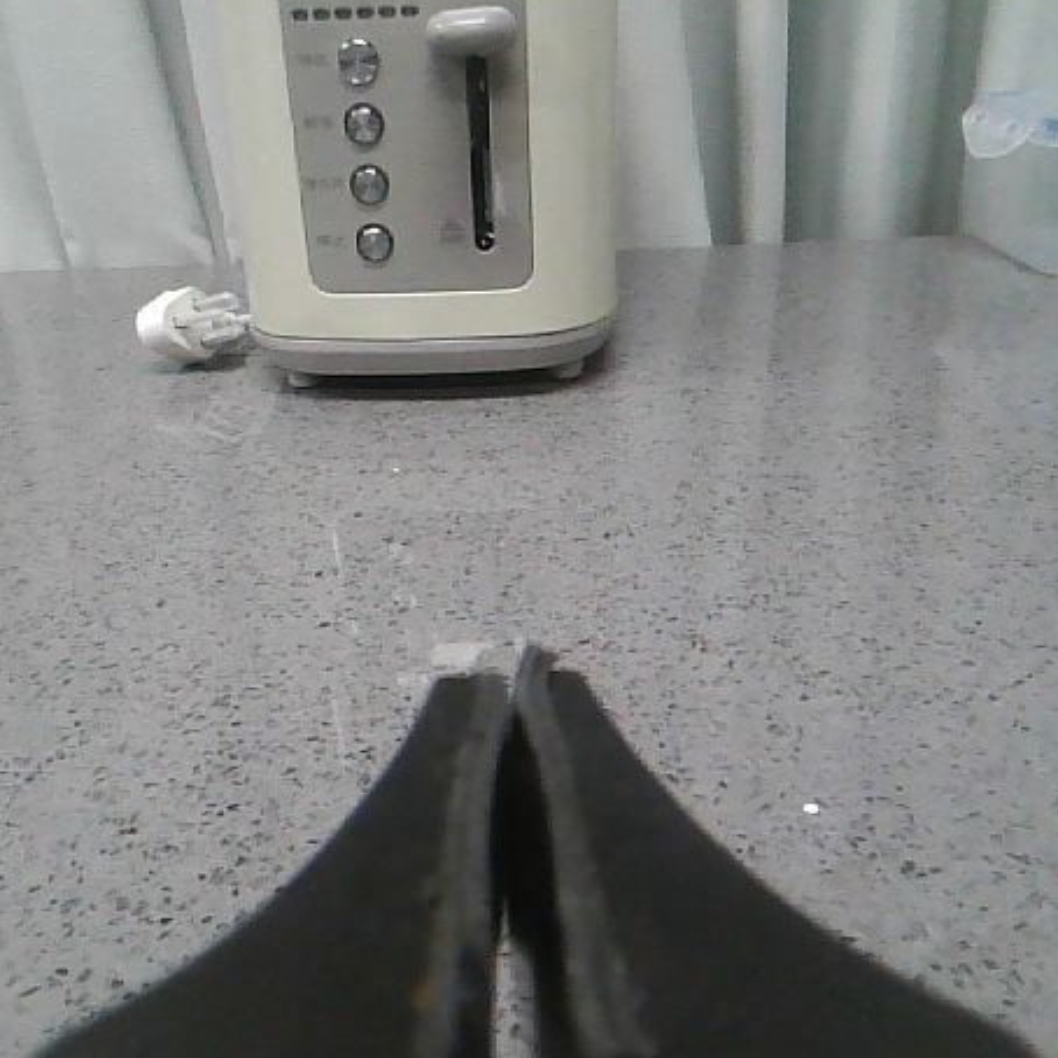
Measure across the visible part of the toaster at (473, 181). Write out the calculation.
True size ≈ 13.8 cm
Edges: (236, 181), (611, 181)
Apparent size = 611 - 236 = 375 px
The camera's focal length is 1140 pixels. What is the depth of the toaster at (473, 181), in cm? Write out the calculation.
Depth = focal length × true size / apparent size = 1140 × 13.8 / 375 = 42.0 cm
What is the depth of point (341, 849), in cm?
8.4
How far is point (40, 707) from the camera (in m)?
0.268
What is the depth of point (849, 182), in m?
0.679
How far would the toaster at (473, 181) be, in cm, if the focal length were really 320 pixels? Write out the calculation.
Depth = focal length × true size / apparent size = 320 × 13.8 / 375 = 11.8 cm
